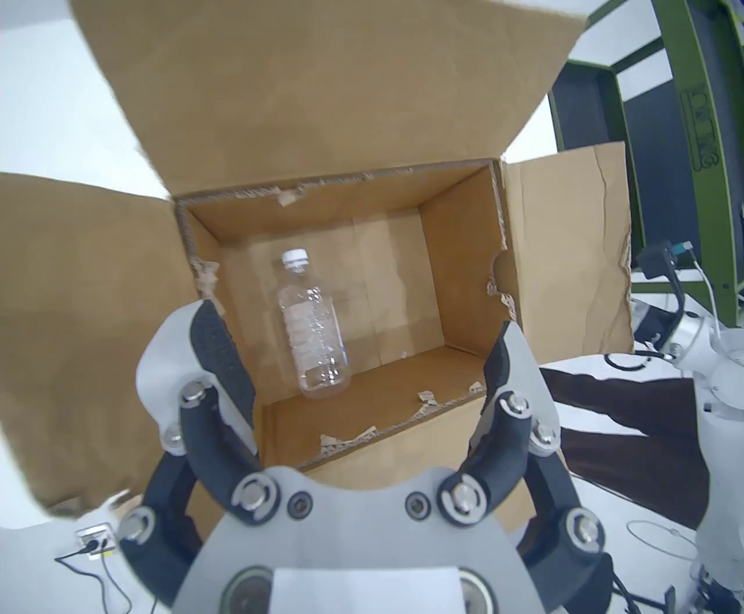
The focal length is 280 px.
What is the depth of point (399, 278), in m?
0.425
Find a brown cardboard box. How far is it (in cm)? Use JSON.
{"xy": [290, 103], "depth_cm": 16.0}
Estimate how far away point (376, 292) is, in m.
0.415
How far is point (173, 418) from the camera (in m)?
0.082
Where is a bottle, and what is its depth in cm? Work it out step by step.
Location: (311, 322)
Edges: (293, 249), (329, 396)
Apparent size = √((329 − 293)² + (396 − 249)²) = 151 px
Physical size ≈ 18.3 cm
Depth = focal length × physical size / apparent size = 280 × 18.3 / 151 = 33.9 cm
